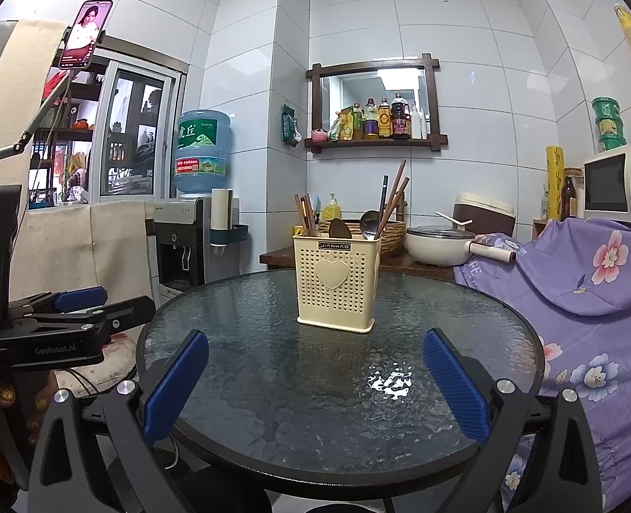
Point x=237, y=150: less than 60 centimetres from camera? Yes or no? No
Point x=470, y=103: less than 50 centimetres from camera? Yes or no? No
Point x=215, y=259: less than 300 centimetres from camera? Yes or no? Yes
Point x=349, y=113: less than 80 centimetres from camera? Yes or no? No
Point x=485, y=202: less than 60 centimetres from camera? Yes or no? No
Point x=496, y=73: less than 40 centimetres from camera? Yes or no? No
